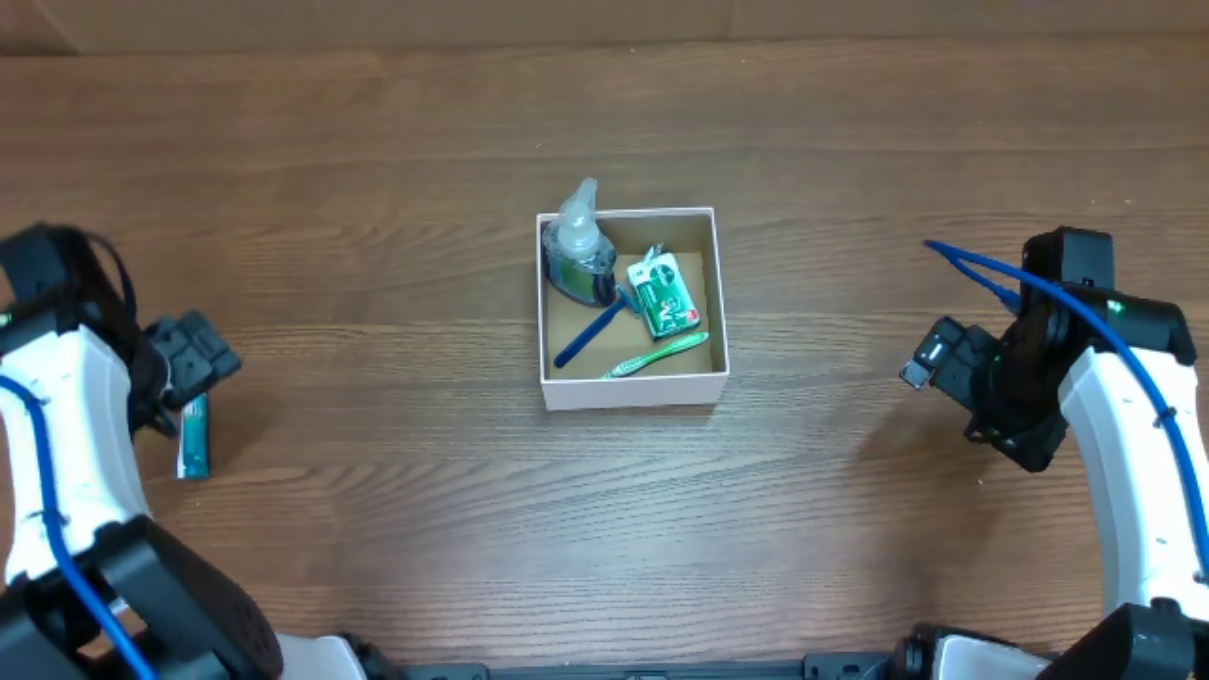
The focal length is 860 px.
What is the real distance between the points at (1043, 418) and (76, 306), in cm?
71.8
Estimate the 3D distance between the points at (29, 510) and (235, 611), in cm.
11.5
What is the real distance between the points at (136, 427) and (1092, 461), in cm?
69.8
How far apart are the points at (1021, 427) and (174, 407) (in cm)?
70.1
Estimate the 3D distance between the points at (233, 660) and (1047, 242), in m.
0.609
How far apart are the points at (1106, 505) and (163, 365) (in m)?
0.666
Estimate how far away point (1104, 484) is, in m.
0.497
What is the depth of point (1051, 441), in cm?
73.1
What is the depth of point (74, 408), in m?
0.481
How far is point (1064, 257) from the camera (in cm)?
62.1
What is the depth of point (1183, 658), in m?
0.398
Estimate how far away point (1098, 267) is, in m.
0.617
